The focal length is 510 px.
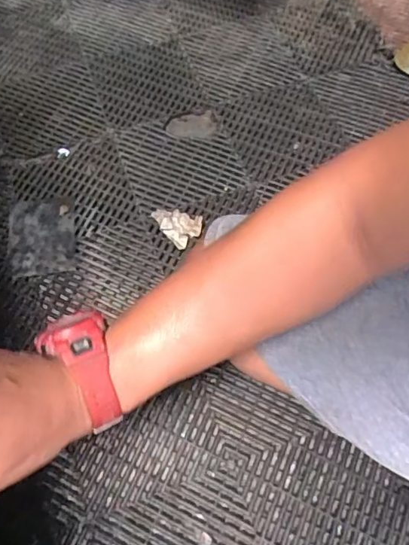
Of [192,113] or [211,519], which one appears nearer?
[211,519]

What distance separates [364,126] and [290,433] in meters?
0.574

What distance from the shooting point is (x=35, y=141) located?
939mm

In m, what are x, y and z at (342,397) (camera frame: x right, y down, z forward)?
(0.119, 0.107, 0.464)

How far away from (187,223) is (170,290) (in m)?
0.498

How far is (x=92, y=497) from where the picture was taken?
0.711 metres

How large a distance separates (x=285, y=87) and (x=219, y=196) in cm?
29.4

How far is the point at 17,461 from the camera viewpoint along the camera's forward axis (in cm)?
31.8

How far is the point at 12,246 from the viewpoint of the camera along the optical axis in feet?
2.736

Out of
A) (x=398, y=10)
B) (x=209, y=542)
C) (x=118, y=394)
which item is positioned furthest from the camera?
(x=398, y=10)

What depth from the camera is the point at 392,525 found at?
27.86 inches

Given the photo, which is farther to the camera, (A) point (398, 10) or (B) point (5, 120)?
(A) point (398, 10)

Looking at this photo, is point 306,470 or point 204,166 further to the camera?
point 204,166

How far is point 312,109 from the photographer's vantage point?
0.976 m

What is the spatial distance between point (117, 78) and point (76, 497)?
748 millimetres

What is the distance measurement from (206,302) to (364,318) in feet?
0.539

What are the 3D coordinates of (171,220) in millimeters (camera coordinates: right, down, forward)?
(-56, -88, 843)

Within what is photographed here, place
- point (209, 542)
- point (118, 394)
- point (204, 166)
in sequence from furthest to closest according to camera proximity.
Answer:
point (204, 166) > point (209, 542) > point (118, 394)

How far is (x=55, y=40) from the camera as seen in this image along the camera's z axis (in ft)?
3.383

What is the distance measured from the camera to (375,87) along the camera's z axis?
3.268 ft

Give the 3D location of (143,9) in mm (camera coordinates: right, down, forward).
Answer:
(-134, -580, 1069)

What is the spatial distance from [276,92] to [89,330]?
78.1 centimetres

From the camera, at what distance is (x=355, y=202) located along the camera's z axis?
1.048 ft
